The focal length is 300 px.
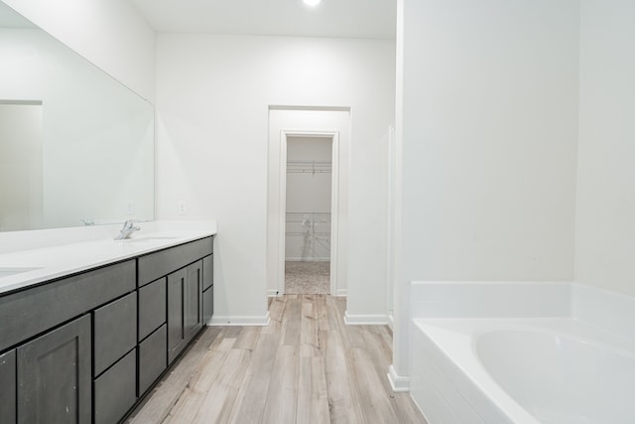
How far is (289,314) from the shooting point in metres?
3.07

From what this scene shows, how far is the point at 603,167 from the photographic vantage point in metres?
1.59

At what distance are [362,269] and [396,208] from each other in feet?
3.70

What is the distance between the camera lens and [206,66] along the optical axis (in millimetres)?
2756

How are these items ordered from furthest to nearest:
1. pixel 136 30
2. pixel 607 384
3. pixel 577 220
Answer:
pixel 136 30
pixel 577 220
pixel 607 384

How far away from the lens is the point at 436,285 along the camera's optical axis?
1.74 meters

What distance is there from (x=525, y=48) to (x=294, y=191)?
191 inches

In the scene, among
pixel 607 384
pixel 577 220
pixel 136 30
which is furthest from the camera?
pixel 136 30

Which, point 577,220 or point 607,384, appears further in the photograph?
point 577,220

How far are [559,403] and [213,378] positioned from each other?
1.83 m

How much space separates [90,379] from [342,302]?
2.60 meters

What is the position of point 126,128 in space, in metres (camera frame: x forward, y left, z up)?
(2.35, 1.49, 0.65)

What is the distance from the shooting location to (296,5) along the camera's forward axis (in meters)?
2.37

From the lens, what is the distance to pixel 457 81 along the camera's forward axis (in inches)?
69.6

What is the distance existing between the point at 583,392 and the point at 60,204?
9.33ft

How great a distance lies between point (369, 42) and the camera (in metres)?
2.83

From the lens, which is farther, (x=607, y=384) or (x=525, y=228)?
(x=525, y=228)

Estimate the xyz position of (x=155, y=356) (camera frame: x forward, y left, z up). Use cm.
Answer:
(171, 92, -82)

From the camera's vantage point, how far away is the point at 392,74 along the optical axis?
286 cm

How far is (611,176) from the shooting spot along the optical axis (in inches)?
60.8

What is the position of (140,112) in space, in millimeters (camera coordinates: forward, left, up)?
(2527, 1482, 830)

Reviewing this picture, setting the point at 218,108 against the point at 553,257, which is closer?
the point at 553,257

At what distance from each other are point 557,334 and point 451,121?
1239 mm
